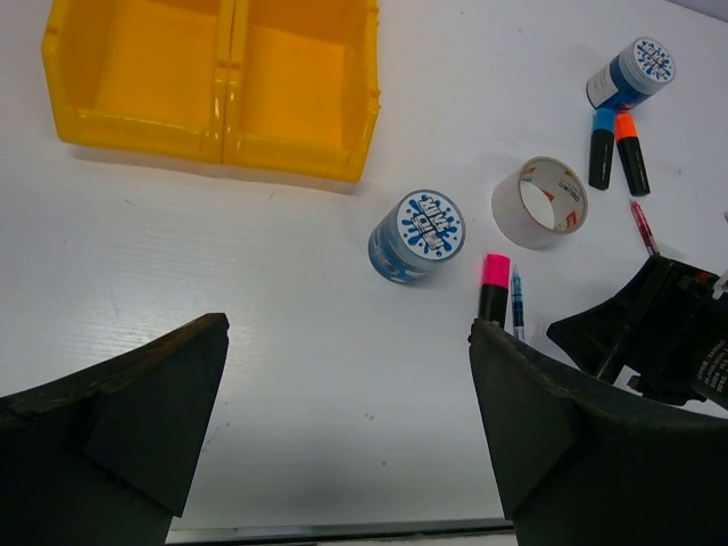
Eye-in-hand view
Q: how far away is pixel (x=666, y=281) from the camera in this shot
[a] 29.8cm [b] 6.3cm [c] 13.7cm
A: a
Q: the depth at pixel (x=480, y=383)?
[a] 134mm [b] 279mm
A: a
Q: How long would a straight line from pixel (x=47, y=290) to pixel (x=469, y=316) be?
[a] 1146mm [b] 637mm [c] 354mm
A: c
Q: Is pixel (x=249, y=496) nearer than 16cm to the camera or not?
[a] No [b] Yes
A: a
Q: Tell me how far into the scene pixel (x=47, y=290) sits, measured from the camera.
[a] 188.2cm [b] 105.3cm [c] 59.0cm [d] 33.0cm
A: d
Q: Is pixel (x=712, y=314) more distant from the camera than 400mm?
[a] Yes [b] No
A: b
